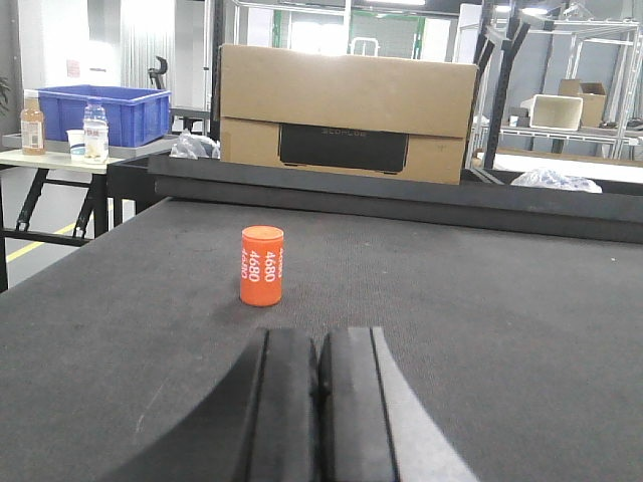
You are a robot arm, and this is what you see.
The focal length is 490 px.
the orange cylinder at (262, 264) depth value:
0.513 metres
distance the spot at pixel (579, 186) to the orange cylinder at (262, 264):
1.280 metres
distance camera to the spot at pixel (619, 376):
0.453 metres
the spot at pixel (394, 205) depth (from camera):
0.902 metres
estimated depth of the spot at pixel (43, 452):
0.309 metres
